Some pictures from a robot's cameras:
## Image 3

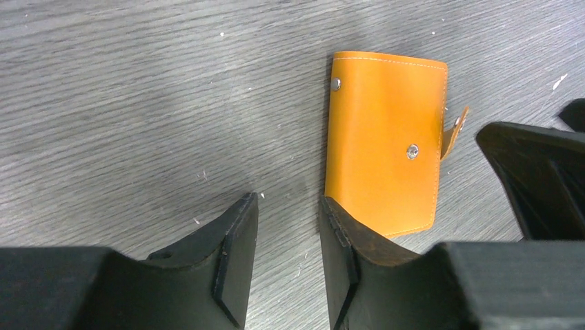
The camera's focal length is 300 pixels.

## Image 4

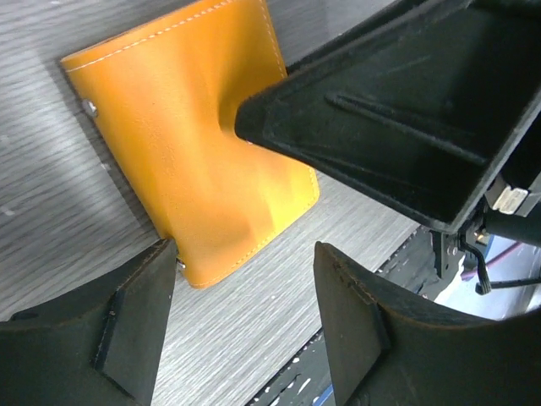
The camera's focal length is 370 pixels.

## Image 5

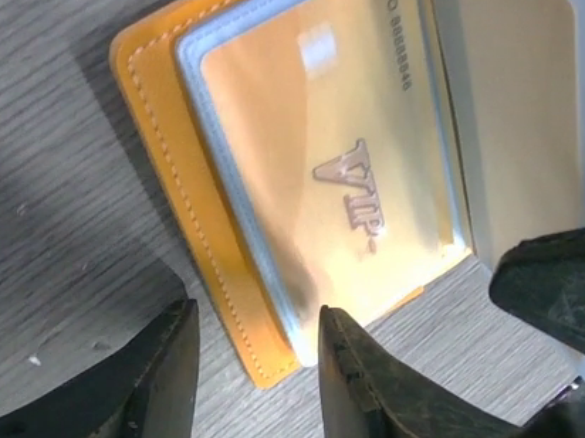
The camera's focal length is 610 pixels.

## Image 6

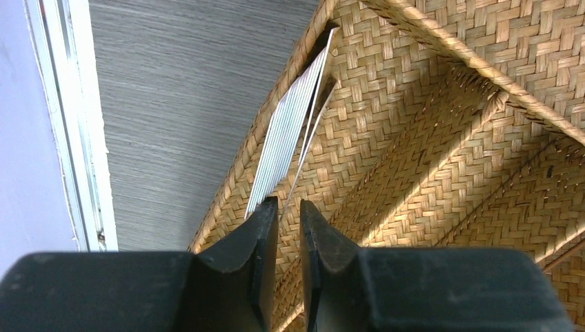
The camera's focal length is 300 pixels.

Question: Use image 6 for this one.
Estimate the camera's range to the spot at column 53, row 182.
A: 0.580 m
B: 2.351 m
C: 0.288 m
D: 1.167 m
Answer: C

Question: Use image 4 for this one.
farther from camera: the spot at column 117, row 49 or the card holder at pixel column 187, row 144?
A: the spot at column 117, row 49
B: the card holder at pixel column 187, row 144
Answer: B

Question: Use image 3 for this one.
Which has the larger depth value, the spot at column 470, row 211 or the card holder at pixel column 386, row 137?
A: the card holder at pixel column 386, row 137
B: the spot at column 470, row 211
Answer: B

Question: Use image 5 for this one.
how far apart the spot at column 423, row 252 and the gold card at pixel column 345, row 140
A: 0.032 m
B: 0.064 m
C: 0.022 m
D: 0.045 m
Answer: D

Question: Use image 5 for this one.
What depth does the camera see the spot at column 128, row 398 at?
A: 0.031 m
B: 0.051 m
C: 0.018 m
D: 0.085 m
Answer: D

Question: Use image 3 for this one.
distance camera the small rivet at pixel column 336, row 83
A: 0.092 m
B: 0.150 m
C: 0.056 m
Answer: B

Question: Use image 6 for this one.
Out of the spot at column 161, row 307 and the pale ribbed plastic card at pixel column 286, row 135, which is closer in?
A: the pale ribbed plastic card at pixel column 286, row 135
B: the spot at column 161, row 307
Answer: B

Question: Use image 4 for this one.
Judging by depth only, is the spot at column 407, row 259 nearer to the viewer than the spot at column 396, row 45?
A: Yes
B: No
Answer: B

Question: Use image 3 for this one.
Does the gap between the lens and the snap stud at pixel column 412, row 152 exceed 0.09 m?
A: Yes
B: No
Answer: A

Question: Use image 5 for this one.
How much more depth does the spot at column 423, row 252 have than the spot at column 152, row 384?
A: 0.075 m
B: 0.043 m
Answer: A

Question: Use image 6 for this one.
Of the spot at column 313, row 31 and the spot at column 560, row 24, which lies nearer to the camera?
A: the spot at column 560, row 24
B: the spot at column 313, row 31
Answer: B

